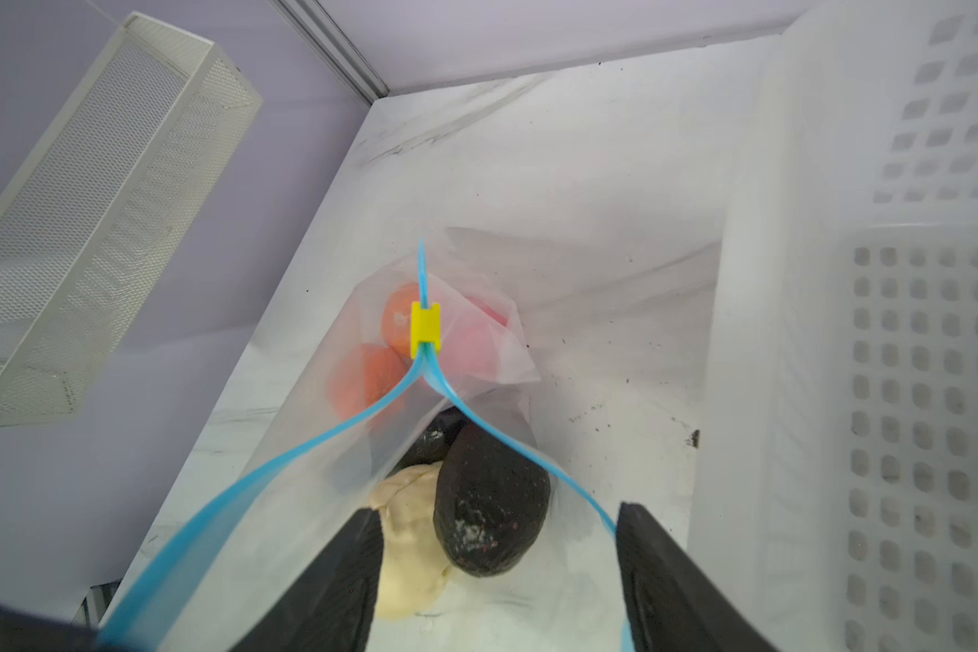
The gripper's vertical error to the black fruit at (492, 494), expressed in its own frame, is 8 centimetres down.
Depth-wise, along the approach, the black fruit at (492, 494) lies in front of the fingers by 7 centimetres.
